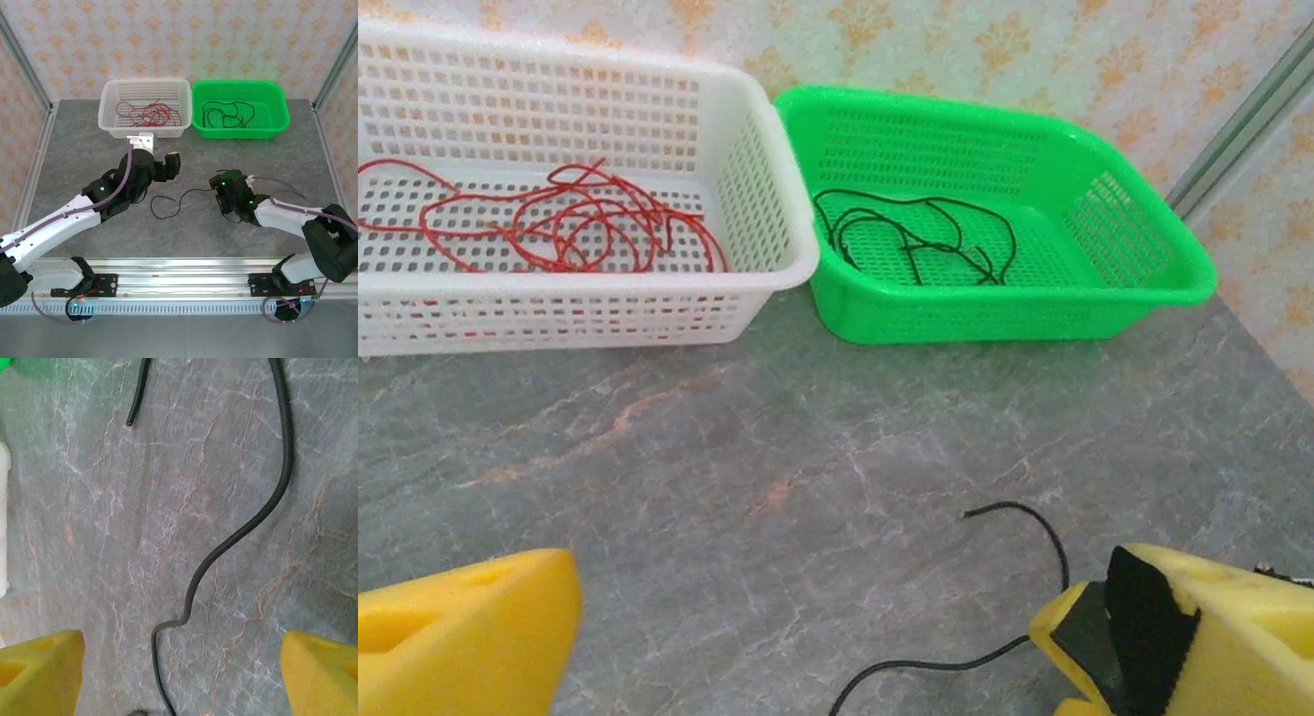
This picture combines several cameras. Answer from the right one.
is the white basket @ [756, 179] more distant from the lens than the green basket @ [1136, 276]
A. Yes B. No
B.
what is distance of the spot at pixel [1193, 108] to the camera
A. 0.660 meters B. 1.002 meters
A.
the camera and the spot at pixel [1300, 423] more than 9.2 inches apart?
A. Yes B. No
A.
